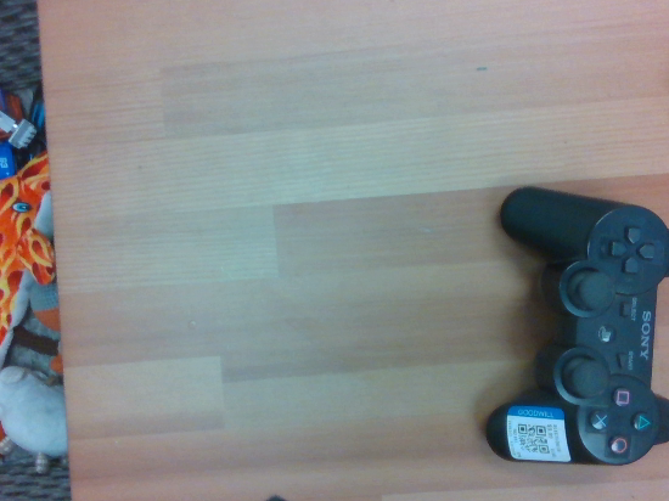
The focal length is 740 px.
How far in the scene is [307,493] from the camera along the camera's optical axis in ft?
1.426

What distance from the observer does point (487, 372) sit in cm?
43.6

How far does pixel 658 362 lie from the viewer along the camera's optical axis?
43.5 cm

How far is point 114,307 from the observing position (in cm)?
43.9

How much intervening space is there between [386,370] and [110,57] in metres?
0.248

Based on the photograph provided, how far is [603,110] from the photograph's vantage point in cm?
43.4

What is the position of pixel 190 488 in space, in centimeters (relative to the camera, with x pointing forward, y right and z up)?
(43.6, -8.5, -14.0)

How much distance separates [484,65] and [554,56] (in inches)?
1.58

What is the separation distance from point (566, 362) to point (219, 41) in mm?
267

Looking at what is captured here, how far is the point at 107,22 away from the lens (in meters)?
0.441

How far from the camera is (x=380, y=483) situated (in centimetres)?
43.4

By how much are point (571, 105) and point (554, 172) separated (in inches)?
1.58

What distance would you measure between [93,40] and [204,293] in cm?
16.6

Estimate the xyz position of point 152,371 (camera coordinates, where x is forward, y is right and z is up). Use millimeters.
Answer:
(437, -108, -72)

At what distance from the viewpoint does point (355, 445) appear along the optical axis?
435mm

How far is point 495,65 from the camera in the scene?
435 mm

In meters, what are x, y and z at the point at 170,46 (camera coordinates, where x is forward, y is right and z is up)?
(0.439, -0.097, 0.121)

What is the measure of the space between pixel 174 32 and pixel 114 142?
75mm
